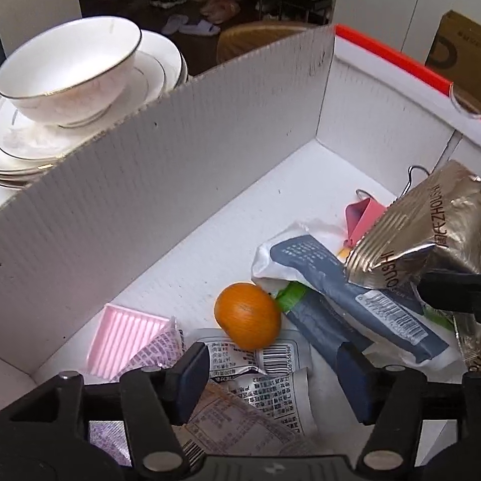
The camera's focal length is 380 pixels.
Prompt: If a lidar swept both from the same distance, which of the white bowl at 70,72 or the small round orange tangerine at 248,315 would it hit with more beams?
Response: the white bowl

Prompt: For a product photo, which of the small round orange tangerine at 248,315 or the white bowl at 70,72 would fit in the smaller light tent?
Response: the small round orange tangerine

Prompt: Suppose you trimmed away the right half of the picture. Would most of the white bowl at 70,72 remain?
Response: yes

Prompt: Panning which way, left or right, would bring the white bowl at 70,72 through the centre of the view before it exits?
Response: left

